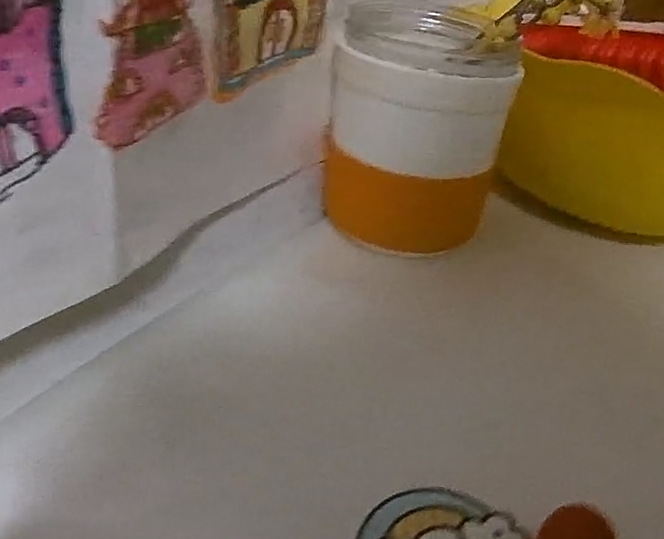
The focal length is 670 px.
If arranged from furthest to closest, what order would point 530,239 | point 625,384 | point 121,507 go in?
point 530,239, point 625,384, point 121,507

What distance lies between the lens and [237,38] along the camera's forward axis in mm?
228

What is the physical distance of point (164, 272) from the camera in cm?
25.2

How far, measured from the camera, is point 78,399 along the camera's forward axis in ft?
0.686

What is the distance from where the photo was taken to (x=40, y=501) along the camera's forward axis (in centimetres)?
17.5

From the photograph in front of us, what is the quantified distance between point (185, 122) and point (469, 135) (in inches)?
4.75

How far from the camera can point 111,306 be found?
0.233 metres

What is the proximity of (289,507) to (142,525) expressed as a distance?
4.3 cm

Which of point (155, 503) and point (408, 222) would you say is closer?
point (155, 503)

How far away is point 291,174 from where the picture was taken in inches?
12.08

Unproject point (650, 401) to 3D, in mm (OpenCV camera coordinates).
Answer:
(127, 49, 241)

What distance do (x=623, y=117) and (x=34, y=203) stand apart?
0.250 metres

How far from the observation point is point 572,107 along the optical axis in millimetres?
300

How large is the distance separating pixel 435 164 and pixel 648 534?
0.558 ft

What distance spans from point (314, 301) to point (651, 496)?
0.493ft

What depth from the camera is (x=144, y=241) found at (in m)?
0.221

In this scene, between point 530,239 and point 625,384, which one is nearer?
point 625,384

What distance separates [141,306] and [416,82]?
0.137m

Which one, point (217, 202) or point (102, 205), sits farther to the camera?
point (217, 202)

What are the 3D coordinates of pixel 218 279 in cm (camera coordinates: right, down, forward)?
(-4.7, 0.3, 27.4)

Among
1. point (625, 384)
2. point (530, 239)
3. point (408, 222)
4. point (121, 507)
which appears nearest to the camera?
point (121, 507)

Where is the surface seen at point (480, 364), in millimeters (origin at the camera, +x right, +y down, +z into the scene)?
(56, 36, 249)

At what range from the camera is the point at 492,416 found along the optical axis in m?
0.226
